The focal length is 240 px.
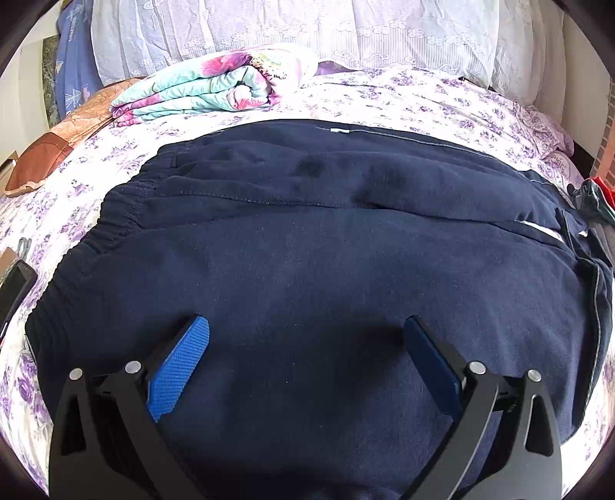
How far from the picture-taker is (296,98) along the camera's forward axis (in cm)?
40.2

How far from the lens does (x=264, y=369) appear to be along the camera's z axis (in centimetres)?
8.8

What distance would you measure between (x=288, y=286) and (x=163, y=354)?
0.063 meters

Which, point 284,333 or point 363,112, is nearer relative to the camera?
point 284,333

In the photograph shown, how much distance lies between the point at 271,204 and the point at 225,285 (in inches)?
2.28

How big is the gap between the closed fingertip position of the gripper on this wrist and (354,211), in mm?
69

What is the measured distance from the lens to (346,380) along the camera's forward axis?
0.284ft

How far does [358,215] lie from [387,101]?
538 millimetres

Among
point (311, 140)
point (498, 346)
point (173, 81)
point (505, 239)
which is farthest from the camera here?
point (173, 81)

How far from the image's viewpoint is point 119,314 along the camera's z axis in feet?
0.276

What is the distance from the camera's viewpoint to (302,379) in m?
0.086

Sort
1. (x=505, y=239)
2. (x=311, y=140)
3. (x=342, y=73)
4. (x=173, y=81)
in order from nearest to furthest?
1. (x=505, y=239)
2. (x=311, y=140)
3. (x=173, y=81)
4. (x=342, y=73)

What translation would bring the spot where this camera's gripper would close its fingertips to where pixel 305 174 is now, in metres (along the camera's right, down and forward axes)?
(0.000, -0.087, 0.024)

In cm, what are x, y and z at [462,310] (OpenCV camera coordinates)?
(8.4, 3.1, 10.5)

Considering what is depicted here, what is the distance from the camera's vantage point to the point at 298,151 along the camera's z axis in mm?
194

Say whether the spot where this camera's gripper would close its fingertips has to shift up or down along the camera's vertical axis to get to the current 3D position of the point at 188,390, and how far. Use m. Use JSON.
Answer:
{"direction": "down", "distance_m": 0.024}

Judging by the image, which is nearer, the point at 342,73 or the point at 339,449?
the point at 339,449

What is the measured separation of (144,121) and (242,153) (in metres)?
0.422

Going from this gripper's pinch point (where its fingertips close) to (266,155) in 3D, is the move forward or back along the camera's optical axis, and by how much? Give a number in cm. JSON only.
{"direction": "forward", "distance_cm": 4.4}

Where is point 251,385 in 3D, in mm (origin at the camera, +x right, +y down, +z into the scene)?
(-22, 55, 84)

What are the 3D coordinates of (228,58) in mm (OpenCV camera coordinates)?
(-135, -339, 295)

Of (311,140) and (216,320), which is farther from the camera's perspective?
(311,140)

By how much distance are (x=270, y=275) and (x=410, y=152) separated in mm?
227

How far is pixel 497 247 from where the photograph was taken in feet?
0.456

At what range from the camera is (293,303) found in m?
0.105

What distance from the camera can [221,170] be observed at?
0.489 ft
